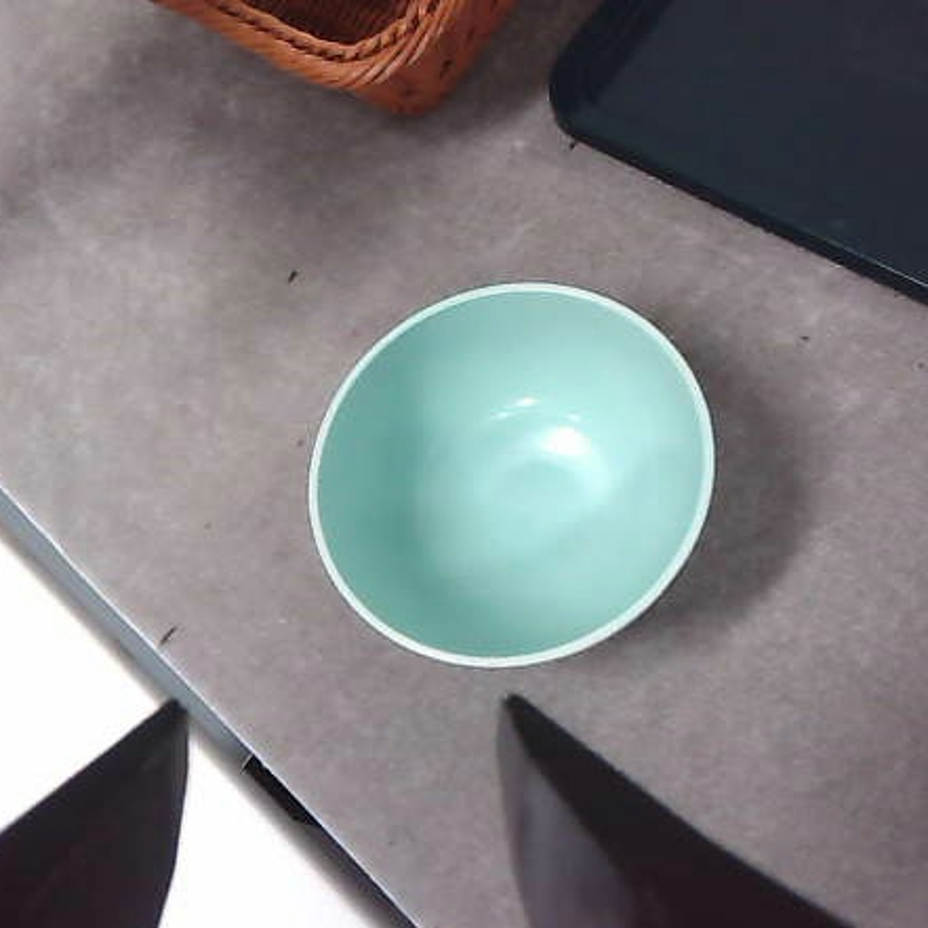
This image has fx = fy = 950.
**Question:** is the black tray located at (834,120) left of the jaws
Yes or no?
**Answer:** no

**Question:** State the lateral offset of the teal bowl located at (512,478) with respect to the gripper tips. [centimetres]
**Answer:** right by 6.0 cm

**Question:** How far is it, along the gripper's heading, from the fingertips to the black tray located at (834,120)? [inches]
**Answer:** 9.8 in

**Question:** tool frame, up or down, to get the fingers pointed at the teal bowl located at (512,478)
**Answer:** down

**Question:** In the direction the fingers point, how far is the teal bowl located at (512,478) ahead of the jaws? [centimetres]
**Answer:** 20.9 cm

